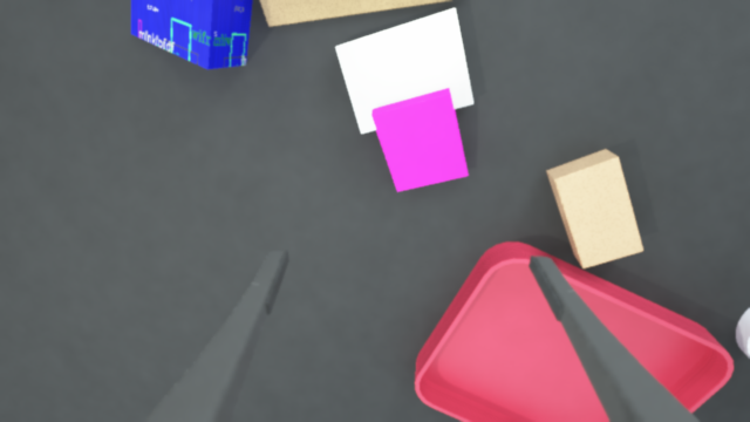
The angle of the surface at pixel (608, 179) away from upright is 90 deg.
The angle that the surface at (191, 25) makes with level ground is 31 deg.
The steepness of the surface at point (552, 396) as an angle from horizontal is 0 deg.
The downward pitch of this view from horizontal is 66 deg.
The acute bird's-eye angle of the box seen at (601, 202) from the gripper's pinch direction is 64 deg.
